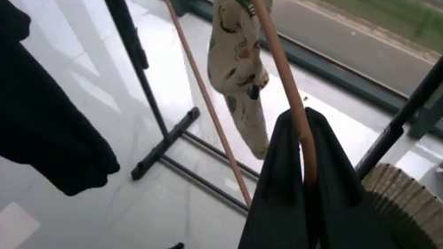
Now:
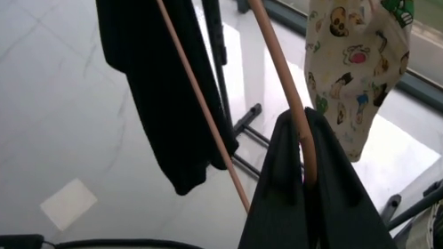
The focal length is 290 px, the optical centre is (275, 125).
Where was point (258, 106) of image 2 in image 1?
[195, 109]
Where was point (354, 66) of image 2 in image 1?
[243, 61]
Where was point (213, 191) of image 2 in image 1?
[150, 200]
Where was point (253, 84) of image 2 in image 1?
[191, 88]
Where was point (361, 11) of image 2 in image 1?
[235, 5]
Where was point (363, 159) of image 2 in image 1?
hidden
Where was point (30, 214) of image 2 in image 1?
out of view
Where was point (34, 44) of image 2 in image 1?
out of view
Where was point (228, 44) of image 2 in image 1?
[164, 49]
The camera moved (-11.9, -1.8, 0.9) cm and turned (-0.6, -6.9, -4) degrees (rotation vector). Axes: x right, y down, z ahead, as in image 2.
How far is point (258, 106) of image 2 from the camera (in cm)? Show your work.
Same point in image 1: (195, 109)
Lens distortion: small
Without the rotation = (195, 109) rotated by (0.6, 6.9, 4) degrees = (233, 102)
Parallax in x = 233 - 258 = -25 px
Pixels from centre = 233 - 275 = -42 px
Depth = (focal length * move right - pixels from centre * move ahead) / parallax = (290 * (-11.9) - (-42) * 0.9) / (-25) = (-3451 - (-37.8)) / (-25) = -3413.2 / (-25) = 136.5 cm
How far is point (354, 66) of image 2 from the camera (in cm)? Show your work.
Same point in image 1: (243, 61)
Lens distortion: small
Without the rotation = (243, 61) rotated by (0.6, 6.9, 4) degrees = (283, 57)
Parallax in x = 283 - 354 = -71 px
Pixels from centre = 283 - 275 = 8 px
Depth = (focal length * move right - pixels from centre * move ahead) / parallax = (290 * (-11.9) - 8 * 0.9) / (-71) = (-3451 - 7.2) / (-71) = -3458.2 / (-71) = 48.7 cm
